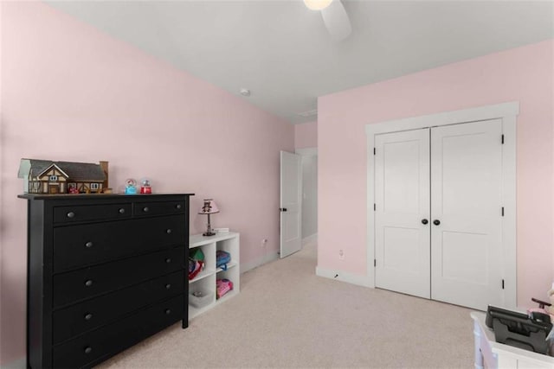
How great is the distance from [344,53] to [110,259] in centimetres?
273

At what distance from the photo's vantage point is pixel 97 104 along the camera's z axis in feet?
6.67

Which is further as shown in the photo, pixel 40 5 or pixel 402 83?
pixel 402 83

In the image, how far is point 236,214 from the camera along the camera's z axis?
11.5 ft

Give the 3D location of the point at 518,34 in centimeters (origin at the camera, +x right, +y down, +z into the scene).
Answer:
(217, -134, 210)

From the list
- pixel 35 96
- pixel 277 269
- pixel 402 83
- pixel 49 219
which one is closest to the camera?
pixel 49 219

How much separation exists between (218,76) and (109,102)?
1252 millimetres

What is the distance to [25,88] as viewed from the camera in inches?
65.8

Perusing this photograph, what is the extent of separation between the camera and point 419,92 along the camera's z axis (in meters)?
2.79

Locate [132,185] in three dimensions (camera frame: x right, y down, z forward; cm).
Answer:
(-125, 1, 202)

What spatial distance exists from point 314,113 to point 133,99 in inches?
112

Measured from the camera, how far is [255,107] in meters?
3.86

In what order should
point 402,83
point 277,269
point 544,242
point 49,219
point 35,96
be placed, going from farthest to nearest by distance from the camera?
point 277,269 > point 402,83 > point 544,242 > point 35,96 > point 49,219

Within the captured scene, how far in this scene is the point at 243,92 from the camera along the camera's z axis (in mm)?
3268

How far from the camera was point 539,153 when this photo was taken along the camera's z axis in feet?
7.23

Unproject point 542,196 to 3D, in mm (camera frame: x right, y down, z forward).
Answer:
(2482, 113, 2191)

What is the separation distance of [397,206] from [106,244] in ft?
9.84

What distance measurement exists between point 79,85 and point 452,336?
3812 millimetres

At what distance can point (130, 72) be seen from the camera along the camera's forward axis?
2.26 m

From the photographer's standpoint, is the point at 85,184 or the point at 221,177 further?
the point at 221,177

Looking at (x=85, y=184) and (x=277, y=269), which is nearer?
(x=85, y=184)

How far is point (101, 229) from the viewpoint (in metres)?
1.62

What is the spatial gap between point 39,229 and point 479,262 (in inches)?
149
